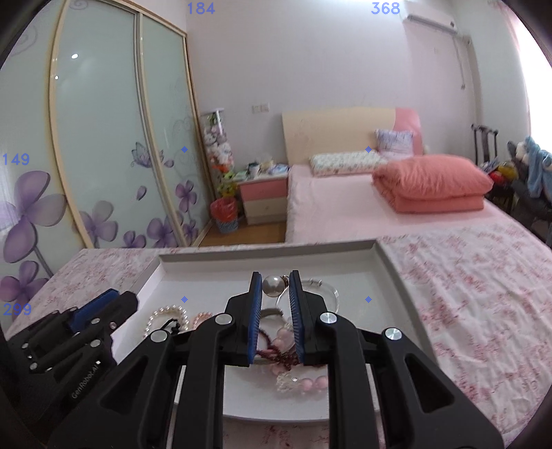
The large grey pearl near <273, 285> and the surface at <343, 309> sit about 0.109 meters from each other.
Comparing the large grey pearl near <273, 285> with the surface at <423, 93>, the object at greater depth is the surface at <423, 93>.
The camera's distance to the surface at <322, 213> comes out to 1.118 meters.
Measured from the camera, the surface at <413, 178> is 0.885 meters away.
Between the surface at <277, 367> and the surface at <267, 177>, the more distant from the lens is the surface at <267, 177>.
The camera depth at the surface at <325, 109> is 1.807 meters.
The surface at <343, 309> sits 0.207 meters from the camera.
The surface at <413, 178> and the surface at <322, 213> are 0.525 meters apart.
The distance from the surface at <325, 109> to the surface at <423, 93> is 1.227 meters.
